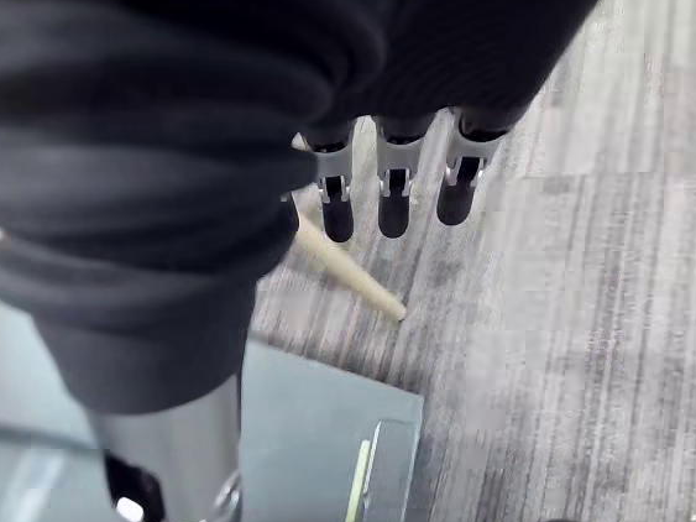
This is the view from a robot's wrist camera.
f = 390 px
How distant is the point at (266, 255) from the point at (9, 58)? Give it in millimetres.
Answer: roughly 36 mm
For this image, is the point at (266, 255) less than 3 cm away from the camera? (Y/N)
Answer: N
